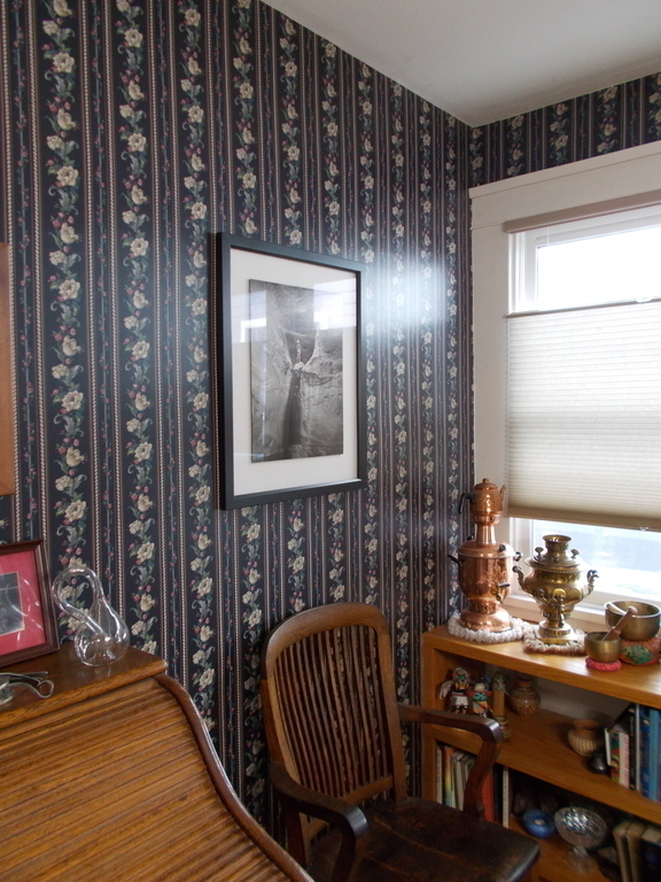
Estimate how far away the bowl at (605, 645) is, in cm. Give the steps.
Edges: (584, 647), (621, 647)
Real size: about 10.1 cm
Apparent size = 621 - 584 = 37 px
Focal length: about 660 px
Distance = focal length * real size / apparent size = 660 * 10.1 / 37 = 180.2 cm
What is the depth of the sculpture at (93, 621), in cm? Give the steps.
Edges: (69, 566), (109, 663)
Real size: about 18.0 cm
Apparent size = sqrt((109 - 69)^2 + (663 - 566)^2) = 105 px
Distance = focal length * real size / apparent size = 660 * 18.0 / 105 = 113.1 cm
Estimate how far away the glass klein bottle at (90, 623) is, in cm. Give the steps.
Edges: (71, 566), (111, 662)
Real size: about 18.0 cm
Apparent size = sqrt((111 - 71)^2 + (662 - 566)^2) = 104 px
Distance = focal length * real size / apparent size = 660 * 18.0 / 104 = 114.2 cm
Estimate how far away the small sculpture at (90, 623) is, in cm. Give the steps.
Edges: (71, 566), (111, 663)
Real size: about 18.0 cm
Apparent size = sqrt((111 - 71)^2 + (663 - 566)^2) = 105 px
Distance = focal length * real size / apparent size = 660 * 18.0 / 105 = 113.1 cm
